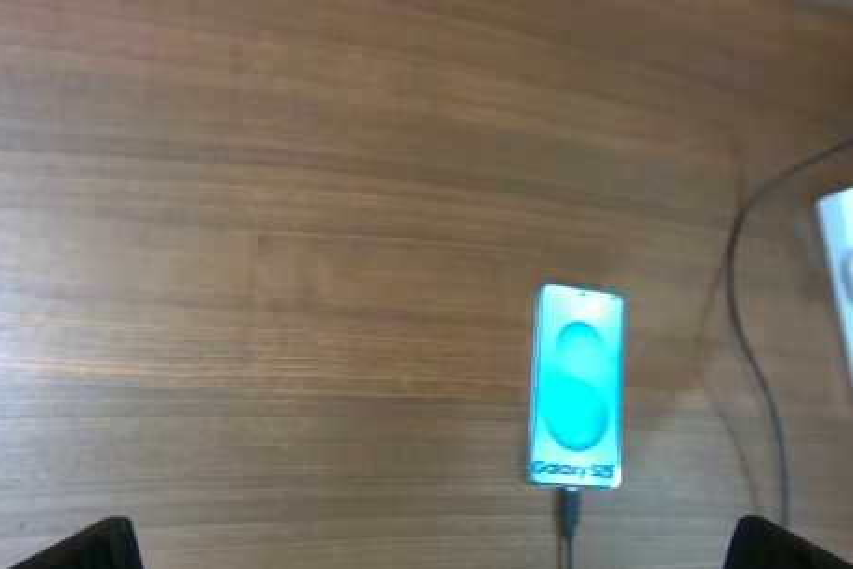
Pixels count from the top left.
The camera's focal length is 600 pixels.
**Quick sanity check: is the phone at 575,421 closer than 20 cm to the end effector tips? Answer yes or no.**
No

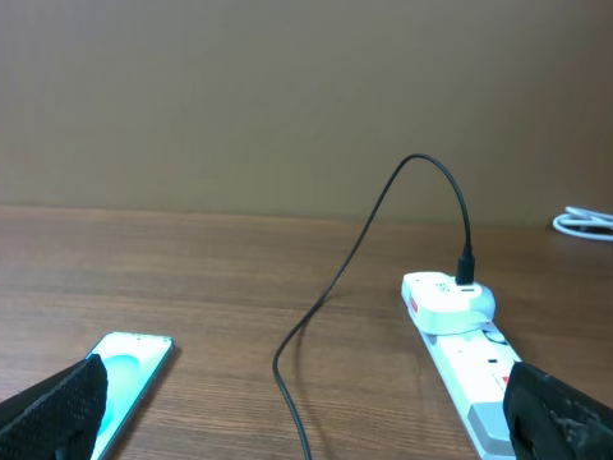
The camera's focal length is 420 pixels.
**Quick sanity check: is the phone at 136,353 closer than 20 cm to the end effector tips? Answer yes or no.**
No

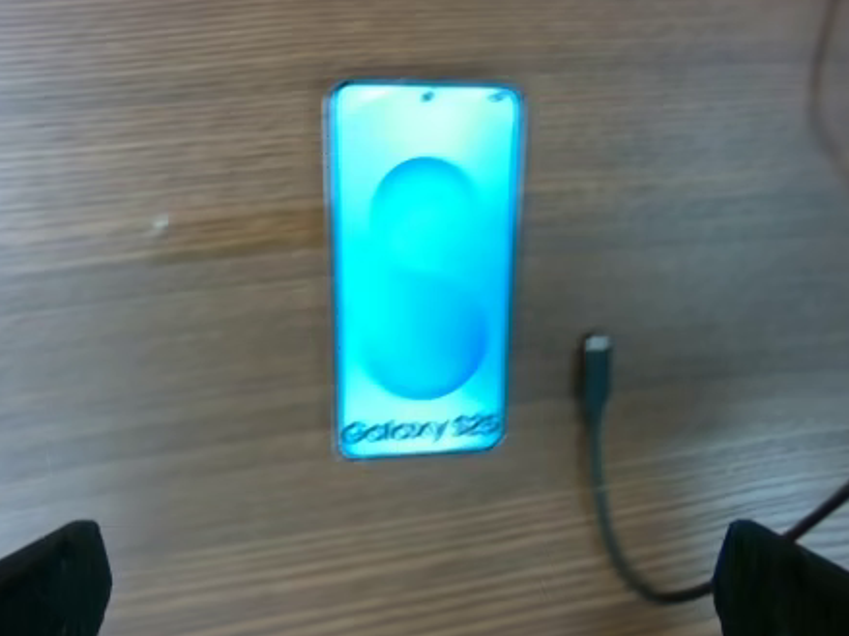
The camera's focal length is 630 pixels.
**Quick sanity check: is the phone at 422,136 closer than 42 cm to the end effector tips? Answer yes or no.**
Yes

